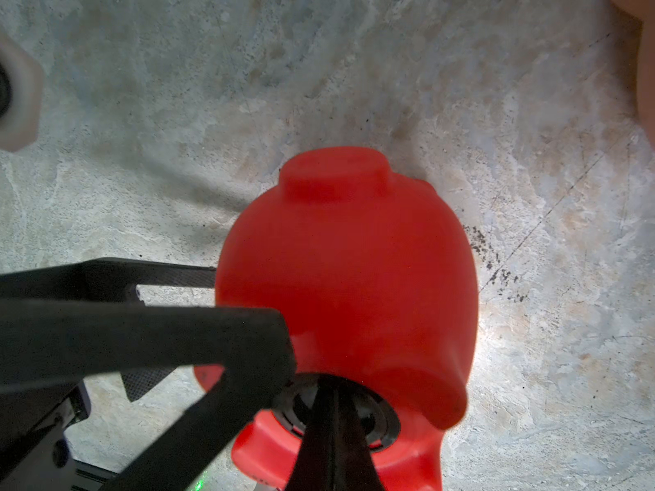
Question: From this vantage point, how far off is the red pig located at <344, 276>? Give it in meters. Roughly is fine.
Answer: 0.07 m

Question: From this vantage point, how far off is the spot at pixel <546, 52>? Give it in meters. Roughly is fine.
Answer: 0.13 m

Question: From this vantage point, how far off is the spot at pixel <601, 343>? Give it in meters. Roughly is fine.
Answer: 0.16 m

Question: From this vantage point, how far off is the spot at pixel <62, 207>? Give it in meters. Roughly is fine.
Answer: 0.21 m

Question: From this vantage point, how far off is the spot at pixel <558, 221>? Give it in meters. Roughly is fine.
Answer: 0.15 m

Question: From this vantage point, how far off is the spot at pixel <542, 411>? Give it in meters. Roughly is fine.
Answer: 0.18 m

